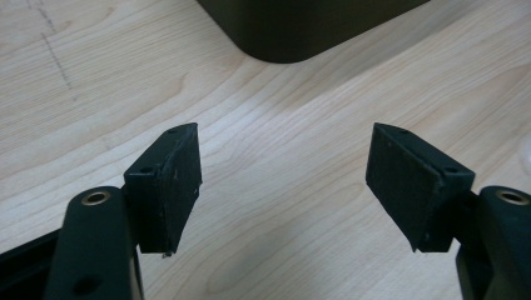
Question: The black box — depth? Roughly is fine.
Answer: approximately 7 inches

